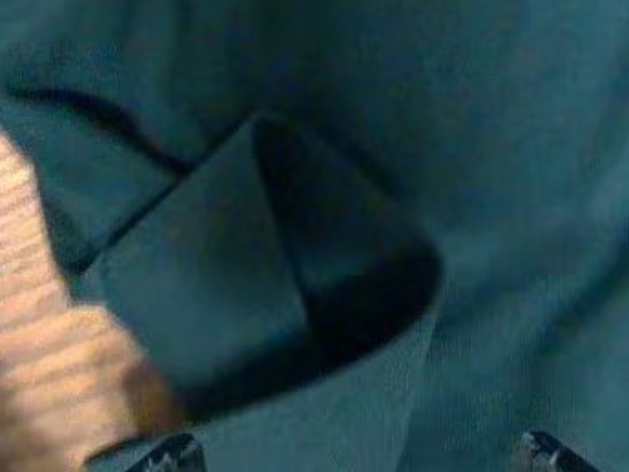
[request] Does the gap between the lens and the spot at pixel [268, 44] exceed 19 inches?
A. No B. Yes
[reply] A
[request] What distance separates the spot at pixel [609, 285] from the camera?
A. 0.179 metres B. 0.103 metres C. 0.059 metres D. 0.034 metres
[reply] A
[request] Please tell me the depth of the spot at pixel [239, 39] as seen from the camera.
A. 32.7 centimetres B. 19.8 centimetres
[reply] B
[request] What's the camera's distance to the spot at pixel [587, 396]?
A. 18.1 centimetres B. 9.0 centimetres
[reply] A
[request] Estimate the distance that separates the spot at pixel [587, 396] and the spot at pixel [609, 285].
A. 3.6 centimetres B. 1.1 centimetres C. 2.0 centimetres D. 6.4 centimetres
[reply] A
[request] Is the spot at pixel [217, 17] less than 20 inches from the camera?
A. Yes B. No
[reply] A
